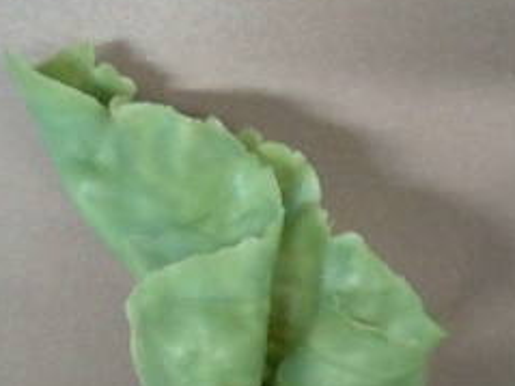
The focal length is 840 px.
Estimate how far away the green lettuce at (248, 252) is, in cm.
15.2
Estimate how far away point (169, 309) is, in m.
0.143
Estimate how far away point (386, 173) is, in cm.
17.7
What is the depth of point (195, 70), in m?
0.173
